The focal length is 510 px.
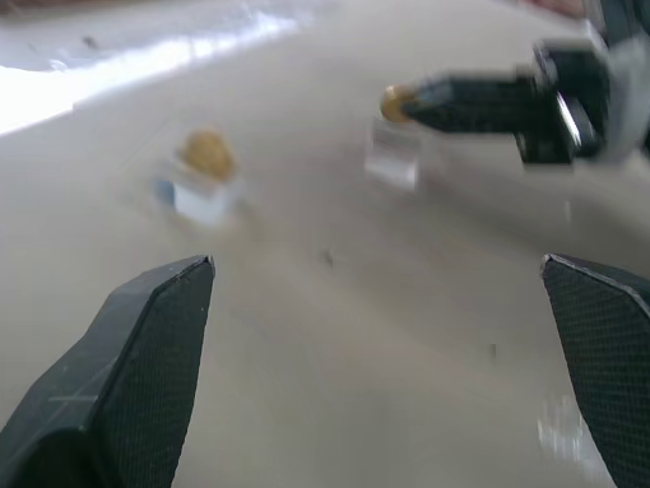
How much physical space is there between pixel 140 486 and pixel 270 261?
15.0 centimetres

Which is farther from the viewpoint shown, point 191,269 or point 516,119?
point 516,119

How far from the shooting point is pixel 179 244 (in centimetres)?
20.8

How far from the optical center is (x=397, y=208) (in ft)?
0.856

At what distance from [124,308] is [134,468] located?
22mm

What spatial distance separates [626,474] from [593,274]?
0.032 meters

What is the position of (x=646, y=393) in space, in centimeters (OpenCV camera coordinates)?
(4.4, 2.0, 6.7)

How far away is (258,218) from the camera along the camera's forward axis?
0.230 m

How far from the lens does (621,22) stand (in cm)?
21.4

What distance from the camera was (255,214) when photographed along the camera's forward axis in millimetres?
231

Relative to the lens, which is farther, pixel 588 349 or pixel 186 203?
pixel 186 203

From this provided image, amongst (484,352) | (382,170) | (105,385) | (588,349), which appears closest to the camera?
(105,385)

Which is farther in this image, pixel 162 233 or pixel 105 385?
pixel 162 233

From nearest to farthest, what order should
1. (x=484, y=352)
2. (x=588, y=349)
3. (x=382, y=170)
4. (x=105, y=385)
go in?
(x=105, y=385) < (x=588, y=349) < (x=484, y=352) < (x=382, y=170)

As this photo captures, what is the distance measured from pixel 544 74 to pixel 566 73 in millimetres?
12

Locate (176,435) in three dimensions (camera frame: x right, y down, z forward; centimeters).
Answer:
(-2.3, 3.0, 7.8)

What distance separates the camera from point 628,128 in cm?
23.9

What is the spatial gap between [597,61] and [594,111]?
0.92 inches

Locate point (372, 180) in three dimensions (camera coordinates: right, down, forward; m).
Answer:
(0.026, -0.035, 0.273)

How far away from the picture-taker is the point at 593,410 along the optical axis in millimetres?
83

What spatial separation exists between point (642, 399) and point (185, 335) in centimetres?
7.0

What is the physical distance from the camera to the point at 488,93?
25.9 centimetres

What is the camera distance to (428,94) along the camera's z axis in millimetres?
266
